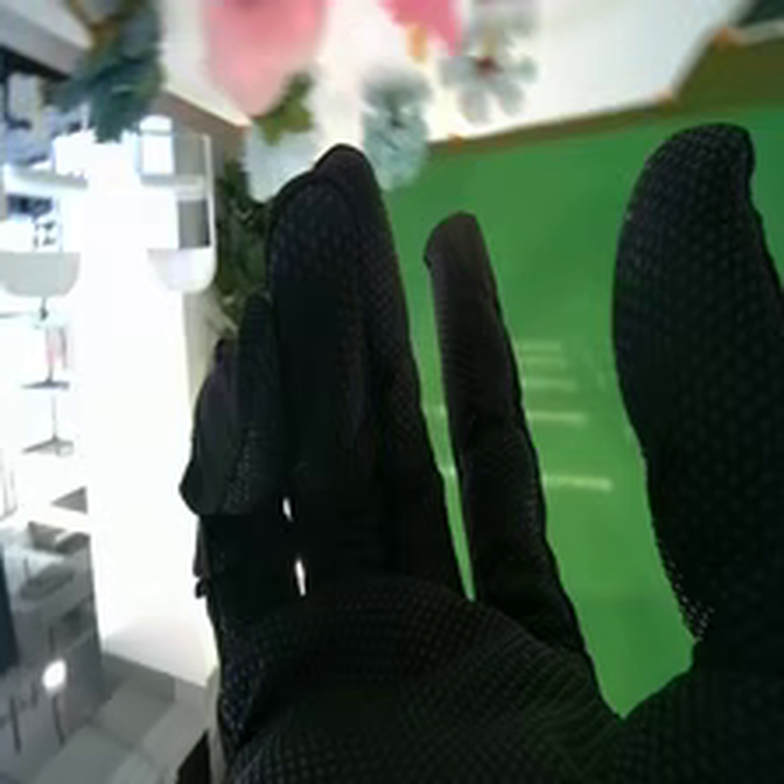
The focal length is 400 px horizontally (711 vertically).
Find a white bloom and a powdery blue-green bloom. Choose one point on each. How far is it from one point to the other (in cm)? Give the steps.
White bloom: at (281, 162), depth ≈ 22.0 cm
Powdery blue-green bloom: at (397, 127), depth ≈ 24.9 cm
Offset in the image plane ≈ 6.8 cm
Depth offset = 24.9 - 22.0 = 2.9 cm
Straight-line distance = √(offset in the image plane² + depth offset²) = √(6.8² + 2.9²) = 7.4 cm
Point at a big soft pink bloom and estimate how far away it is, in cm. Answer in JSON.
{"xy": [264, 43], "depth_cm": 13.0}
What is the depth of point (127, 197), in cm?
246.5
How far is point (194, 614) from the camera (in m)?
2.659
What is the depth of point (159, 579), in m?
2.700
